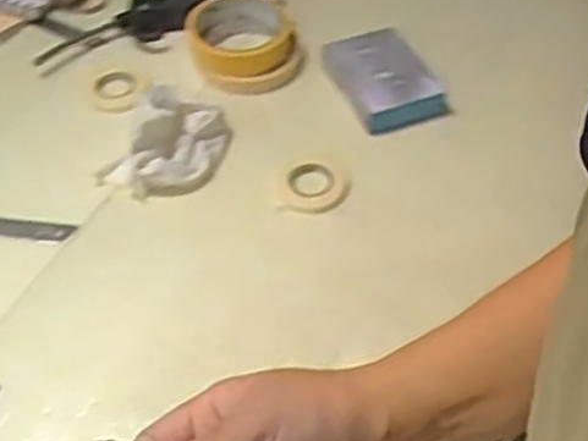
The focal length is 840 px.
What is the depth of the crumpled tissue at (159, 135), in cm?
66.5
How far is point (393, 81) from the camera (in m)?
0.705
